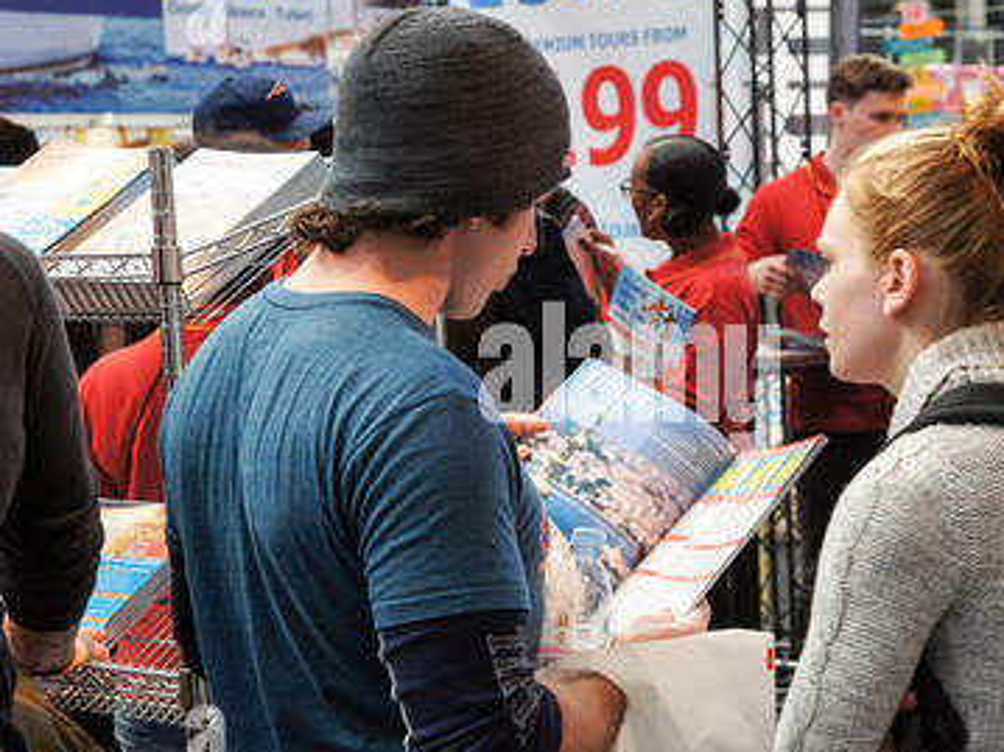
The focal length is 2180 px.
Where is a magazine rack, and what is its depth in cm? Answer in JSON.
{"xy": [166, 306], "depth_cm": 278.4}
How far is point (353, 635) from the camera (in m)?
2.211
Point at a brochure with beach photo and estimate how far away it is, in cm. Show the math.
Pixel: (650, 493)
Edges: (524, 443), (753, 532)
Apparent span = √((753 − 524)² + (532 − 443)²) = 246 px
True span ≈ 29.6 cm
Depth = focal length × true span ÷ apparent span = 2180 × 29.6 ÷ 246 = 262.3 cm
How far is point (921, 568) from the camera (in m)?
2.287
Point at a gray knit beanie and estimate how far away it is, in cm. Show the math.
Pixel: (446, 118)
Edges: (336, 132), (566, 104)
Apparent span = √((566 − 336)² + (132 − 104)²) = 232 px
True span ≈ 23.7 cm
Depth = focal length × true span ÷ apparent span = 2180 × 23.7 ÷ 232 = 222.7 cm
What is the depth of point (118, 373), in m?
3.124
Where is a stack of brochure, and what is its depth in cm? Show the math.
Pixel: (127, 568)
Edges: (110, 644), (144, 504)
Apparent span = √((144 − 110)² + (644 − 504)²) = 144 px
True span ≈ 18.8 cm
Depth = focal length × true span ÷ apparent span = 2180 × 18.8 ÷ 144 = 284.6 cm
